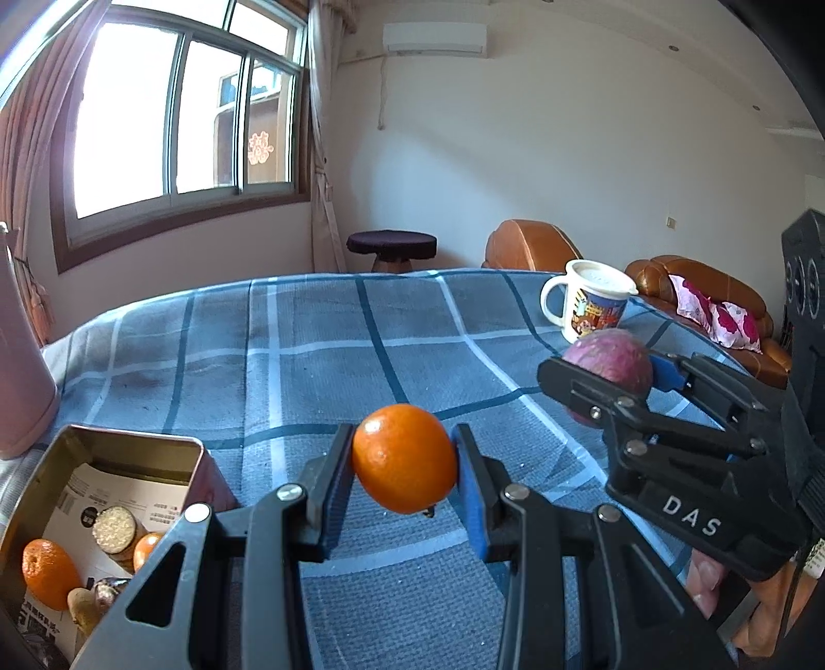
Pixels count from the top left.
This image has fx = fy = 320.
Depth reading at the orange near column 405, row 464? about 9.4 cm
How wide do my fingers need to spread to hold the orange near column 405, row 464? about 3.3 cm
